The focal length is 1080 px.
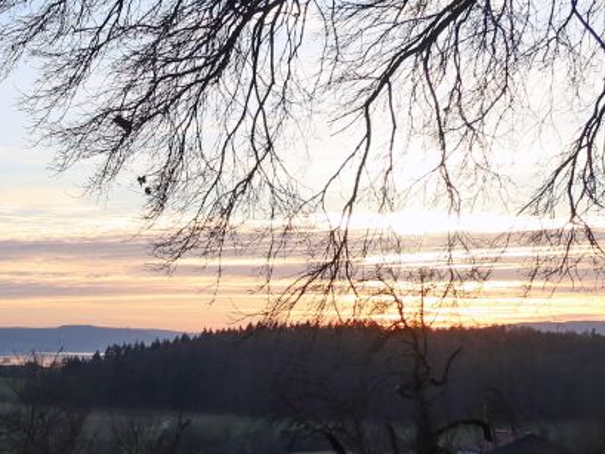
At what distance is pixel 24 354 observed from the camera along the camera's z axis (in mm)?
41899

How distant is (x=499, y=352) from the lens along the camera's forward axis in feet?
67.0

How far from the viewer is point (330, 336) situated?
6.17m

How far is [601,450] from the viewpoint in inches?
966

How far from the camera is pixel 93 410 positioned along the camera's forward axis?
2867 centimetres

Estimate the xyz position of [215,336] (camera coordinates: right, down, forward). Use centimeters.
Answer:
(-55, 69, 676)

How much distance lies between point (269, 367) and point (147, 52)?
3663mm

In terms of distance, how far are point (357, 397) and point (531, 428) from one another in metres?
10.5

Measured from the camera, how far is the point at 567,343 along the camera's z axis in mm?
29275

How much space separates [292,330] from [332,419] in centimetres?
1312

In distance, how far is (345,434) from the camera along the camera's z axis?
64.7 ft

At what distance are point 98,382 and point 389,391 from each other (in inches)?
583

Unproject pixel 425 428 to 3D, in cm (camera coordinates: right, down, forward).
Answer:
(210, 346, 1846)

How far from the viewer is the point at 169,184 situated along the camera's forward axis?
5410 millimetres

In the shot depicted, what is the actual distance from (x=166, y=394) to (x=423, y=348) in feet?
54.7

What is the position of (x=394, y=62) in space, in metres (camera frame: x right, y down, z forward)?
(0.47, -0.85, 5.84)

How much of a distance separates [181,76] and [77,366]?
2782 centimetres

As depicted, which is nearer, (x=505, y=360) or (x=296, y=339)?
(x=296, y=339)

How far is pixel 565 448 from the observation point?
25694mm
